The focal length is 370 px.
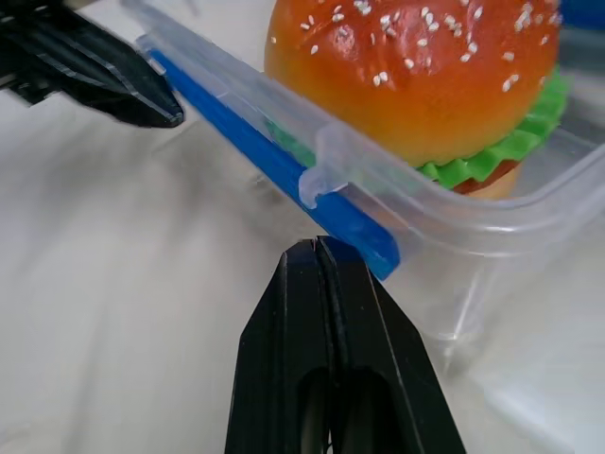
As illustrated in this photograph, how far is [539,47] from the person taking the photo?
4.47 inches

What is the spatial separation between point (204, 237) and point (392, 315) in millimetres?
155

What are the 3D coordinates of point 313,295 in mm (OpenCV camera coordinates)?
(3, 13, 67)

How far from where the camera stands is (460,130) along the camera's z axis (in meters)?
0.115

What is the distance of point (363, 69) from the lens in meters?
0.110

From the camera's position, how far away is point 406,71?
0.349ft

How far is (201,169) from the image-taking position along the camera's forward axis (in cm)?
24.0

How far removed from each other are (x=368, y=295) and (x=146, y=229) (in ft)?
0.602

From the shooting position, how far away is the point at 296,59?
11.9 centimetres

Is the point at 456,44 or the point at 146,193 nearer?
the point at 456,44

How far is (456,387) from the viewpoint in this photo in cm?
12.9

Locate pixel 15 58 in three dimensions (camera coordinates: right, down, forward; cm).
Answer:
(-10.8, -6.4, 14.2)

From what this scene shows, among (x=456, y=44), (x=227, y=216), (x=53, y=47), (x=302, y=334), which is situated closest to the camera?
(x=302, y=334)

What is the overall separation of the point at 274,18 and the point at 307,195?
0.068 meters

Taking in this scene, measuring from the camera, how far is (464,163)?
126 millimetres

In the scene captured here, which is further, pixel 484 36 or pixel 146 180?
pixel 146 180

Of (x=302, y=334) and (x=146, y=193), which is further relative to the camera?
(x=146, y=193)

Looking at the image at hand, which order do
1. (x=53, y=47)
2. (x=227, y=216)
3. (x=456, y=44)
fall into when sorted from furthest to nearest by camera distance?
(x=227, y=216) > (x=53, y=47) > (x=456, y=44)

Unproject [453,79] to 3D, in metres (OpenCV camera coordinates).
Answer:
(0.045, -0.042, 0.107)

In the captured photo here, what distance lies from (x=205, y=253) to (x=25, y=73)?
0.355 ft

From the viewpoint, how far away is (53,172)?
0.270 m

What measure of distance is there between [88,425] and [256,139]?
0.137 meters
